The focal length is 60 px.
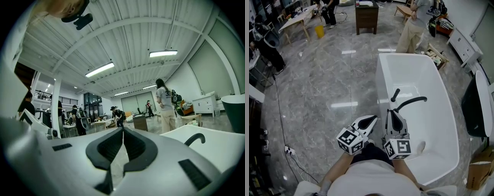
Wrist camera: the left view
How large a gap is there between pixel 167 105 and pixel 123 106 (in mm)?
4019

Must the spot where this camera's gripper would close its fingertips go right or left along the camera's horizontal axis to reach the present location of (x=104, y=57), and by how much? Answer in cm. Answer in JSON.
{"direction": "left", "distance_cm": 65.1}

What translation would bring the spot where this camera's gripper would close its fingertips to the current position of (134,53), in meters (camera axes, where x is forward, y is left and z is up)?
(1.706, -0.421, 1.709)

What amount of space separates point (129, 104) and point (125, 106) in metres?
0.333

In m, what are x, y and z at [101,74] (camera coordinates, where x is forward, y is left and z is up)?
(2.575, 1.049, 1.177)

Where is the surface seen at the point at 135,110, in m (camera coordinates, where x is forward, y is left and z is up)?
(4.662, -0.984, -0.960)

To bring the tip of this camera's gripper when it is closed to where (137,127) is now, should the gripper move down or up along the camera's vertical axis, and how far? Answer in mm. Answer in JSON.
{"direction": "down", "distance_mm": 1025}

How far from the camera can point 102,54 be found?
5.245 feet

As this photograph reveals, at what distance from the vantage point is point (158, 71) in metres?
3.077

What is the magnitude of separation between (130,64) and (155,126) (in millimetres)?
3175

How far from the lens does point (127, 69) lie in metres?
2.606

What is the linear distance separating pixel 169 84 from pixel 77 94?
27.576 ft

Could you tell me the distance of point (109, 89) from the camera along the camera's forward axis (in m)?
4.505

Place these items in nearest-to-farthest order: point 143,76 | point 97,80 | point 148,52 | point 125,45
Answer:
point 125,45 → point 148,52 → point 97,80 → point 143,76

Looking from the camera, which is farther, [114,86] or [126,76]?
[114,86]

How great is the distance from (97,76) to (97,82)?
0.377 m

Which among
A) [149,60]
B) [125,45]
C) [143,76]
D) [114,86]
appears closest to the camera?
[125,45]

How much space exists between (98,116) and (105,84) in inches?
112.95

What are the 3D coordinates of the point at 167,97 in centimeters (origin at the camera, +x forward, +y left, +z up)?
(97.4, -85.3, 1.2)

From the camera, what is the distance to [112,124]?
4349 millimetres

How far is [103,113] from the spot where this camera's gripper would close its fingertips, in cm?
507.7

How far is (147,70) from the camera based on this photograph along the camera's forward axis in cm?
295.9

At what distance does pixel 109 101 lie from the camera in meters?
4.965

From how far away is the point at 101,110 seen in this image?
185.66 inches

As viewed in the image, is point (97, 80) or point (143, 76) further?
point (143, 76)

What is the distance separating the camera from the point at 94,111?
4.736 meters

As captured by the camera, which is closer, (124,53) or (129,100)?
(124,53)
